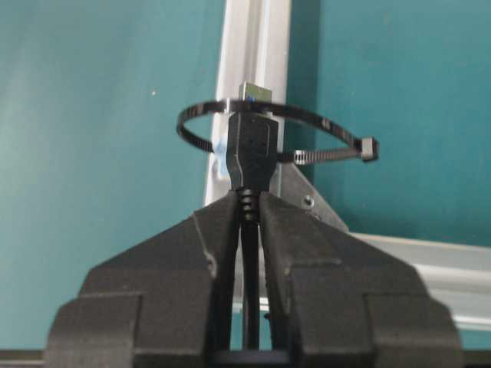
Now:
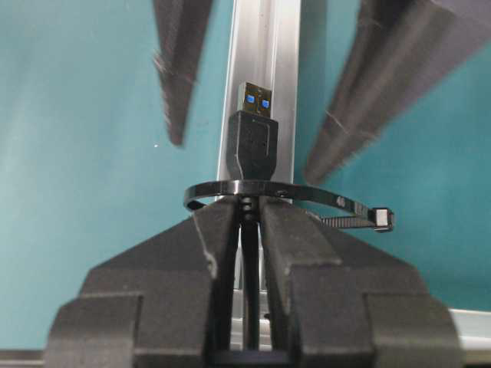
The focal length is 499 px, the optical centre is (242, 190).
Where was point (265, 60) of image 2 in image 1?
[257, 8]
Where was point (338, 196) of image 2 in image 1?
[323, 120]
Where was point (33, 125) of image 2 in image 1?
[34, 78]
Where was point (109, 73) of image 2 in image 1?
[106, 29]
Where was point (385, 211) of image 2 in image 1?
[370, 139]
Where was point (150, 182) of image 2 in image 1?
[148, 131]
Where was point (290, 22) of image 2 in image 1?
out of view
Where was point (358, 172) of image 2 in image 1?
[352, 119]
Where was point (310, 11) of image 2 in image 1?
out of view
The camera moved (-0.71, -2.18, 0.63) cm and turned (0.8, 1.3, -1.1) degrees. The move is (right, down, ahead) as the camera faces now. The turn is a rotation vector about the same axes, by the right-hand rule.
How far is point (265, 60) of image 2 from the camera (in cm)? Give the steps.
Match in image 1: (257, 8)
Lens distortion: small
Without the rotation = (257, 8) rotated by (-0.8, -1.3, 1.1) degrees = (249, 16)
Disparity in y = 16 - 60 = -44 px
Pixels from centre = 16 - 190 = -174 px
Depth = (focal length * move down - pixels from centre * move ahead) / disparity = (499 * (-2.18) - (-174) * 0.63) / (-44) = (-1087.82 - (-109.62)) / (-44) = -978.2 / (-44) = 22.2 cm
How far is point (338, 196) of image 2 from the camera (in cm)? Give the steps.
Match in image 1: (323, 120)
Lens distortion: small
Without the rotation = (323, 120) rotated by (-0.8, -1.3, 1.1) degrees = (313, 129)
Disparity in y = 129 - 196 = -67 px
Pixels from centre = 129 - 190 = -61 px
Depth = (focal length * move down - pixels from centre * move ahead) / disparity = (499 * (-2.18) - (-61) * 0.63) / (-67) = (-1087.82 - (-38.43)) / (-67) = -1049.39 / (-67) = 15.7 cm
